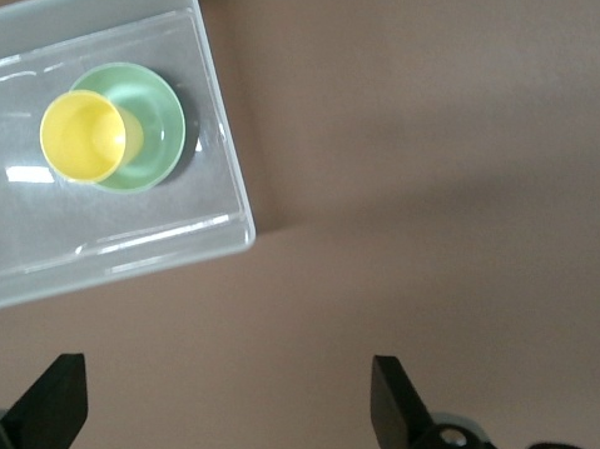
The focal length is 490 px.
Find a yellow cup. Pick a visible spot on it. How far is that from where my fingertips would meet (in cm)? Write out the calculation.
Where the fingertips would meet: at (229, 384), depth ≈ 16.4 cm
Yellow cup: at (89, 136), depth ≈ 46.3 cm
Forward = object depth - fingertip depth = 46.3 - 16.4 = 29.9 cm
Right of the fingertips ≈ -15.2 cm
Down from the fingertips ≈ -12.4 cm
Total distance = sqrt(forward^2 + right^2 + down^2) = sqrt(29.9^2 + (-15.2)^2 + (-12.4)^2) = 35.8 cm
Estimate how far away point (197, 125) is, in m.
0.494
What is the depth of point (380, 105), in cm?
48.7
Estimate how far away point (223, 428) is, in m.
0.534
